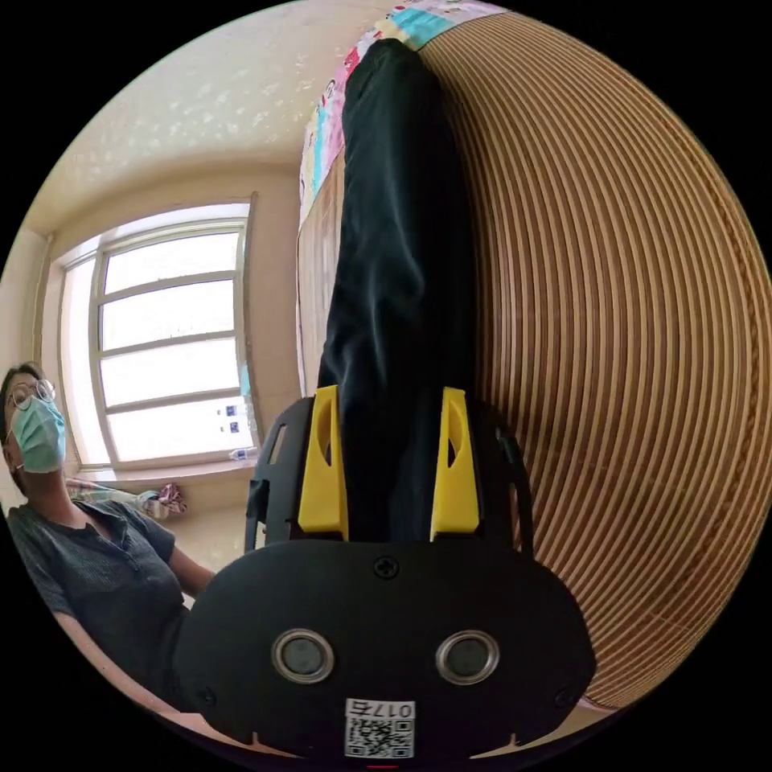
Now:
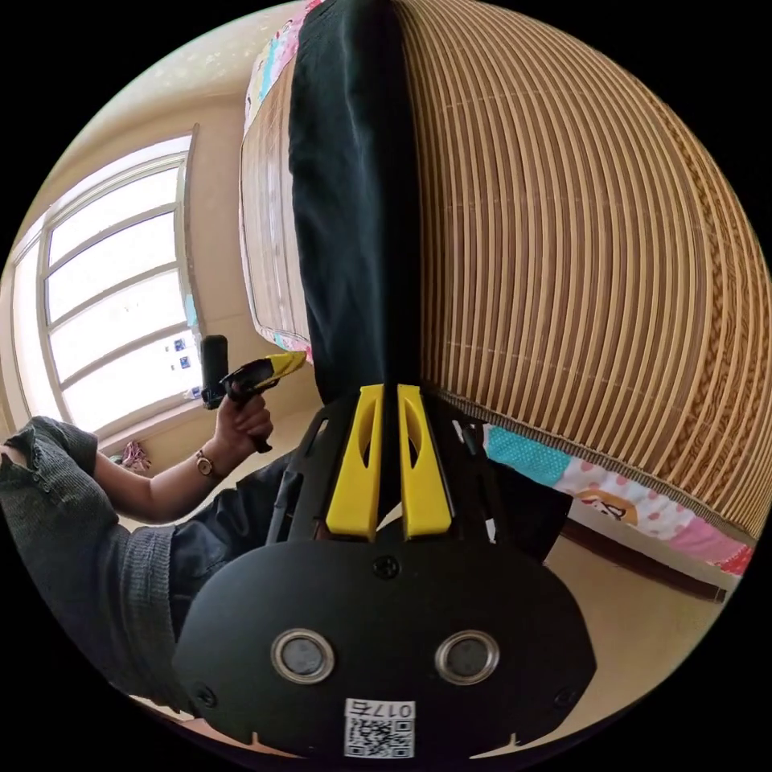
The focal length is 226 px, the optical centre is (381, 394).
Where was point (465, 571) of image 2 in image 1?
on the gripper
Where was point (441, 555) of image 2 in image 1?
on the gripper
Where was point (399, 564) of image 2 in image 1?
on the gripper
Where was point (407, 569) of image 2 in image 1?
on the gripper
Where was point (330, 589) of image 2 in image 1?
on the gripper
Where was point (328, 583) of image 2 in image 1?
on the gripper
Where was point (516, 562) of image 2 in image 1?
on the gripper
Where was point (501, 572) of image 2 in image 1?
on the gripper
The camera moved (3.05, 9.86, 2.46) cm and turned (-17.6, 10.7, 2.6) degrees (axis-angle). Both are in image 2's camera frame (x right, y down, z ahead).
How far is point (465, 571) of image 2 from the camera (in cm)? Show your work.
Match in image 1: it moves with the camera, so can't triangulate
Depth ~ 4.2 cm
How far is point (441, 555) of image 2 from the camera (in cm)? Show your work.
Match in image 1: it moves with the camera, so can't triangulate
Depth ~ 4.6 cm
